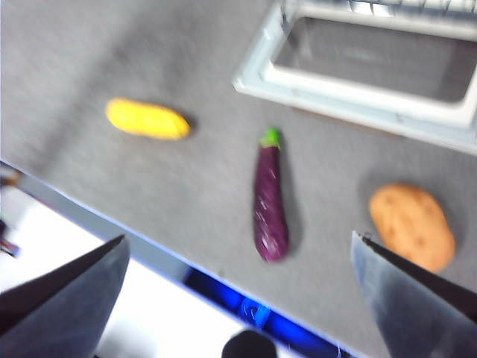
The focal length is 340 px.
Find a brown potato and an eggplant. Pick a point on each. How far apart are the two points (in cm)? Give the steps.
Brown potato: at (411, 226), depth ≈ 31.4 cm
Eggplant: at (270, 197), depth ≈ 38.4 cm
Gap across the image ≈ 12.8 cm
Depth gap = 38.4 − 31.4 = 7.0 cm
Straight-line distance = √(gap across the image² + depth gap²) = √(12.8² + 7.0²) = 14.6 cm
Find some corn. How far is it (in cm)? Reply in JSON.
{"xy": [147, 120], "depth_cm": 46.5}
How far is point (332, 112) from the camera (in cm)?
40.1
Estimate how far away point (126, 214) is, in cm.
48.2
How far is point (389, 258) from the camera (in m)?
0.110
